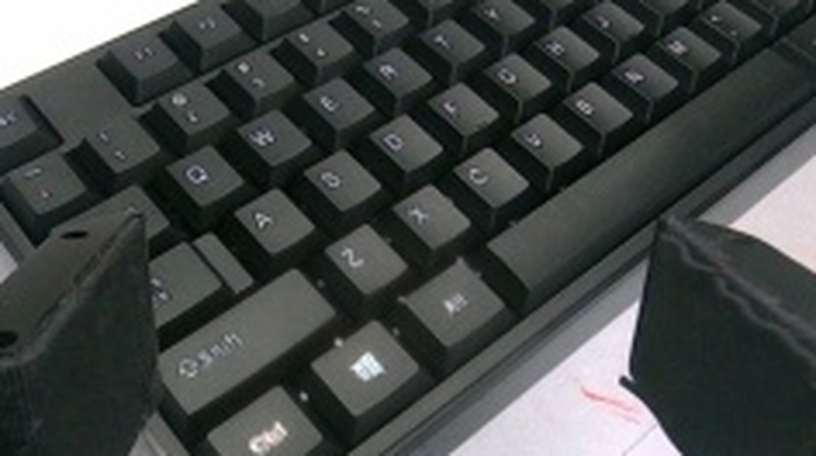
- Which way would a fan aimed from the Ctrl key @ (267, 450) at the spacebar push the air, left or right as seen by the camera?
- Right.
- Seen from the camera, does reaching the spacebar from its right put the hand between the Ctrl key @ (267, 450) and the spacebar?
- No.
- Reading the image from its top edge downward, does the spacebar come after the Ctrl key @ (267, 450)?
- No.
